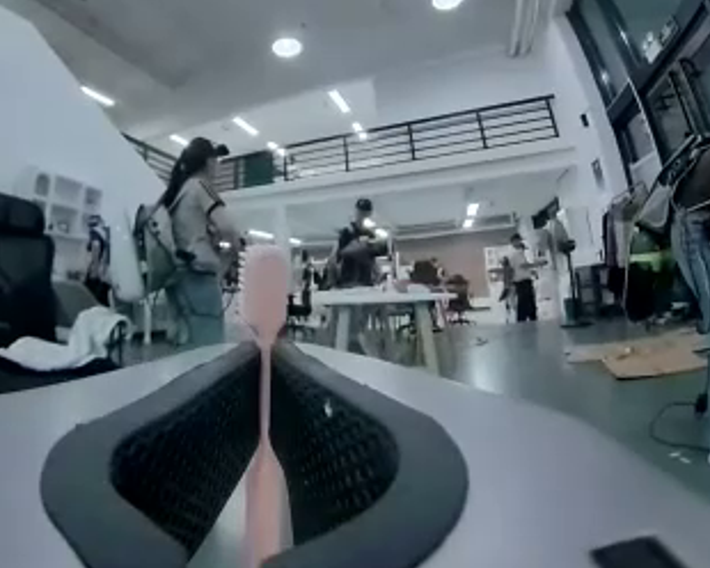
Check: pixel x=65, y=188 nearer than 5 m to camera?

Yes.

For this image, determine the depth of pixel x=234, y=51. (Unit: meters) Tell me briefly.

Approximately 5.58 m.

am i right that pixel x=188, y=74 is further from camera than pixel x=495, y=14

Yes.

